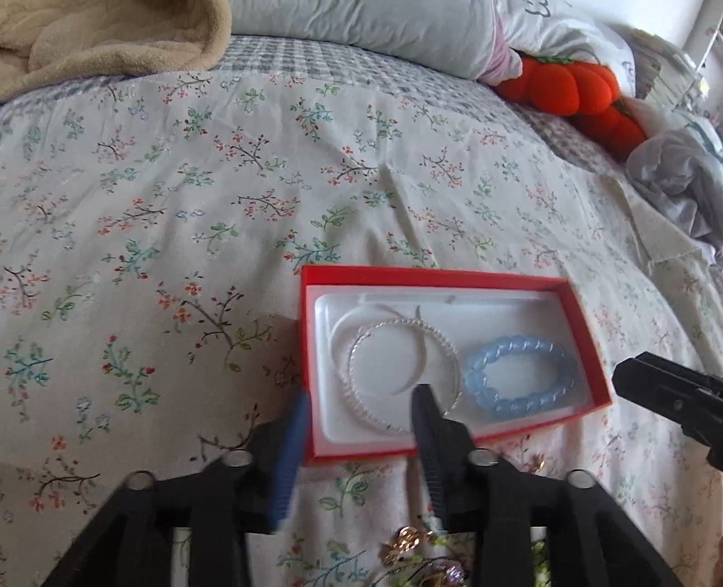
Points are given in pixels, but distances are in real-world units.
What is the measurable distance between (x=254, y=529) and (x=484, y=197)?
389 millimetres

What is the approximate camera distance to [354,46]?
524 millimetres

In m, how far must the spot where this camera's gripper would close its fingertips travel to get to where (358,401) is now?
0.03

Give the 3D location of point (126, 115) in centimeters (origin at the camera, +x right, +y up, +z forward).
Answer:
(-27.3, 21.8, 26.6)

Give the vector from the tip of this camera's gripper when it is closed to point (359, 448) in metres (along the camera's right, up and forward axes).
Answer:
(-0.001, -0.026, 0.000)

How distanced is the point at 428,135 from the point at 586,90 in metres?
0.55

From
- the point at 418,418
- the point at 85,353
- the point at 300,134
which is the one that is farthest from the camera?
the point at 300,134

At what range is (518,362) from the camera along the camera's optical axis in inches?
7.06

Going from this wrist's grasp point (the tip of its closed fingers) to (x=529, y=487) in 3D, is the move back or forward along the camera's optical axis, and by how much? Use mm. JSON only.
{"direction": "back", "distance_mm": 68}

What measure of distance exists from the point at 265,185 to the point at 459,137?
246mm

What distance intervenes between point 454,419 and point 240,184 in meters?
0.26

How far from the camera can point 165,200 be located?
235mm

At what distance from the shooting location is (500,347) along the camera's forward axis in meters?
0.18

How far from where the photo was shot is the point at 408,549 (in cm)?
14.6

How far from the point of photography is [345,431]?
0.467 feet

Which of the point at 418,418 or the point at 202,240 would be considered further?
the point at 202,240

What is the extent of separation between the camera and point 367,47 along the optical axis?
1.693ft

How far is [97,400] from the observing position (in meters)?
0.14

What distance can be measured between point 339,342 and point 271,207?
0.15 metres

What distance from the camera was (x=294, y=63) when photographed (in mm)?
357

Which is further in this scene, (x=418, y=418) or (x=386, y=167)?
(x=386, y=167)

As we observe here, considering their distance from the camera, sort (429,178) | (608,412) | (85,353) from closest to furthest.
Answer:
1. (85,353)
2. (608,412)
3. (429,178)

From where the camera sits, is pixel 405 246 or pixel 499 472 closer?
pixel 499 472

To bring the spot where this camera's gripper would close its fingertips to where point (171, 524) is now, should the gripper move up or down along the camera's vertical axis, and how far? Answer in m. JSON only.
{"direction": "down", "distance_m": 0.018}

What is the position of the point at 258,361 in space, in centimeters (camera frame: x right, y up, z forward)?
(-5.9, -3.3, 18.2)

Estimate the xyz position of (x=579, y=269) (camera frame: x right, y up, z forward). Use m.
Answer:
(0.239, 0.037, 0.309)

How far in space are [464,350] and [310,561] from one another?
0.472 ft
